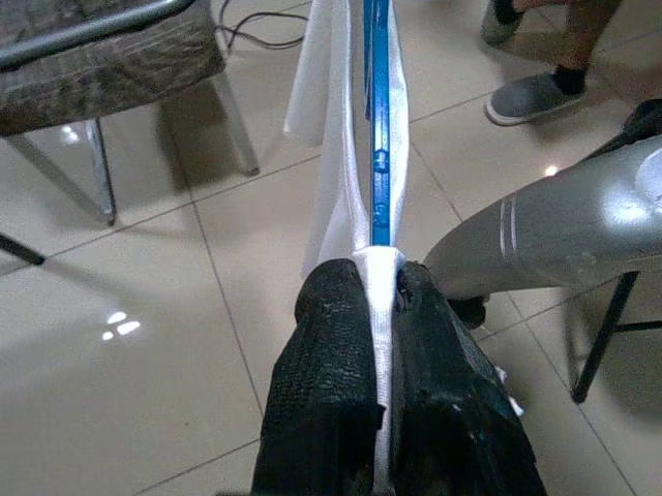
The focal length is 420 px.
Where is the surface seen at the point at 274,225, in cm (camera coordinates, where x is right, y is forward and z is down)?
(-14.0, 97.2, -5.9)

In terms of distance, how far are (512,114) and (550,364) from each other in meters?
0.637

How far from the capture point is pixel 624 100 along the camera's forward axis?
3.784 ft

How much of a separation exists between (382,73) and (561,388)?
35.86 inches

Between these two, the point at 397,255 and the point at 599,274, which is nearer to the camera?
the point at 397,255

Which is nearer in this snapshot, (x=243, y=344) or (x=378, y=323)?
(x=378, y=323)

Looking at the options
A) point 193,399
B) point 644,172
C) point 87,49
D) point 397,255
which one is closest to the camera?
point 397,255

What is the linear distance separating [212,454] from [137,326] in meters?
0.307

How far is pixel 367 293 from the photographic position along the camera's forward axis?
8.3 centimetres

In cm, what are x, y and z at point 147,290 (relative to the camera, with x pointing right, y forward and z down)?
(-40.9, 90.9, 8.7)

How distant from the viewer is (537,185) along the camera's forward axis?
348 mm

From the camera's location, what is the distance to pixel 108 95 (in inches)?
26.89

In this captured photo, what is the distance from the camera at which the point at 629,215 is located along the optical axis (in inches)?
10.87

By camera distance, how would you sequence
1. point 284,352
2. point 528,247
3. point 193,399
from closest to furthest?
point 284,352
point 528,247
point 193,399

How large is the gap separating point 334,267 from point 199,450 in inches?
33.09

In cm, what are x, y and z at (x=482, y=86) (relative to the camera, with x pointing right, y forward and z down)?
(41.4, 116.8, -46.4)

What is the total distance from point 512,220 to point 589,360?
58.7 cm

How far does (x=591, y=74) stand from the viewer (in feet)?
3.914

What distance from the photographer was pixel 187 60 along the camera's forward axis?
69.3 centimetres

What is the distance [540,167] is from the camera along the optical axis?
1047mm

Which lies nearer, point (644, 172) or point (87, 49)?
point (644, 172)

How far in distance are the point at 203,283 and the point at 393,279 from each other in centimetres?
88.5

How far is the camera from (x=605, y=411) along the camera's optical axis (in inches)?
32.56
